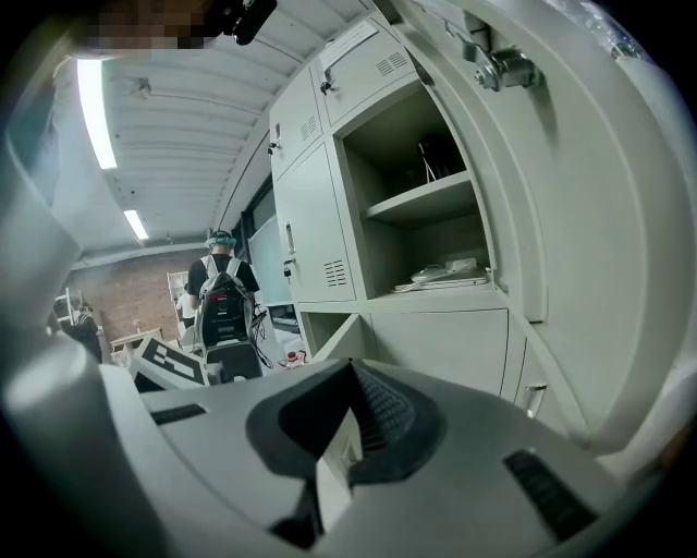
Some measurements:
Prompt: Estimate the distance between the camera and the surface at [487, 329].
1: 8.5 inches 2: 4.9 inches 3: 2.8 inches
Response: 1: 8.5 inches

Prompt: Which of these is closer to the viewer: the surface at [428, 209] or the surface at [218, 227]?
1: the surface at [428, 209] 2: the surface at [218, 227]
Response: 1: the surface at [428, 209]

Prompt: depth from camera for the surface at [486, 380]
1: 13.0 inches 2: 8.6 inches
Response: 2: 8.6 inches

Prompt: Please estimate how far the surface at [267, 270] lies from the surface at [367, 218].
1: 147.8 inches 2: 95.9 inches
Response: 2: 95.9 inches

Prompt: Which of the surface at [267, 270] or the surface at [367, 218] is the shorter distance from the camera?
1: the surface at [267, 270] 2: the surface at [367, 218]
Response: 2: the surface at [367, 218]

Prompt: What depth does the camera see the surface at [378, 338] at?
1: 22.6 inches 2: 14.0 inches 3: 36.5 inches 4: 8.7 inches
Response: 2: 14.0 inches

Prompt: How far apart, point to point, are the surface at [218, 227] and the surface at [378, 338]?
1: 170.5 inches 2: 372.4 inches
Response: 1: 170.5 inches

